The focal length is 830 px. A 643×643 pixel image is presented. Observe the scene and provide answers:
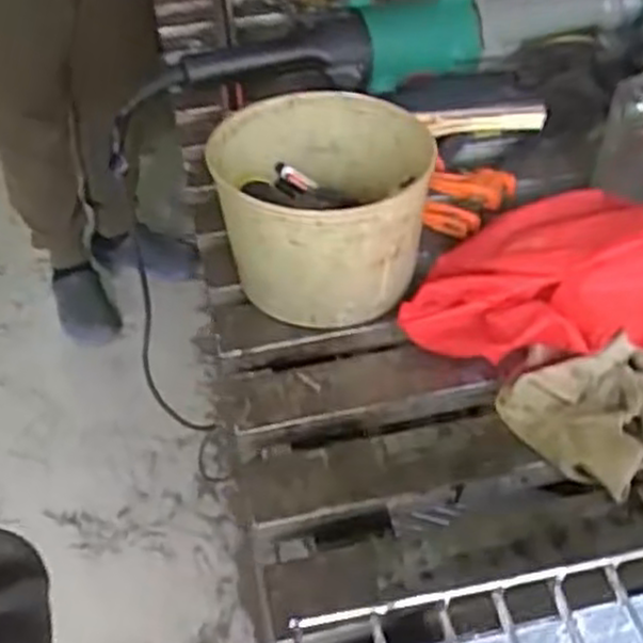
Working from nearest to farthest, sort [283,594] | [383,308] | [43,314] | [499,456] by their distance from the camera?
1. [283,594]
2. [499,456]
3. [383,308]
4. [43,314]

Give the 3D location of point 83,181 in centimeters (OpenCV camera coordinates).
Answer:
(-54.9, -32.3, 192.9)

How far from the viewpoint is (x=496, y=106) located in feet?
2.492

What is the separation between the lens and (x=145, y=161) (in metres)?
2.309

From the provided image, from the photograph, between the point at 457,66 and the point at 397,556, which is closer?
the point at 397,556

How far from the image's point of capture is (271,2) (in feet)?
3.533

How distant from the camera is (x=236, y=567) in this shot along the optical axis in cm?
146.5

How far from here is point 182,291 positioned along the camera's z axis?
6.630ft

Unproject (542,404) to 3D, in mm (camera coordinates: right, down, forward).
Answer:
(146, 55, 551)

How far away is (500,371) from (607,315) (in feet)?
0.266

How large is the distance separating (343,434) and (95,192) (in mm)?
1492

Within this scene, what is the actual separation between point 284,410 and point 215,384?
1.238 meters

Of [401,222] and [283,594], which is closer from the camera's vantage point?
[283,594]

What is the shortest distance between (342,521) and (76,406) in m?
1.408

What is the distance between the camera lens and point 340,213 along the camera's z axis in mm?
538

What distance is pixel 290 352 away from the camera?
0.623 metres

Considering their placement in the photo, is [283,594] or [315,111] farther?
[315,111]

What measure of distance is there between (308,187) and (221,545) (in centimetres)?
99.2

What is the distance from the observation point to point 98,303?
193.2 centimetres

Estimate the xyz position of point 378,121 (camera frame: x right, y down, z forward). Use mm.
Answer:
(43, -154, 638)

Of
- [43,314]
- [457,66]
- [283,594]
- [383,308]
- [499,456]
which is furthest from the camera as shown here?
[43,314]

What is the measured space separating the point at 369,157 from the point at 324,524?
11.93 inches

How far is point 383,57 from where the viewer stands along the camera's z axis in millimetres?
795
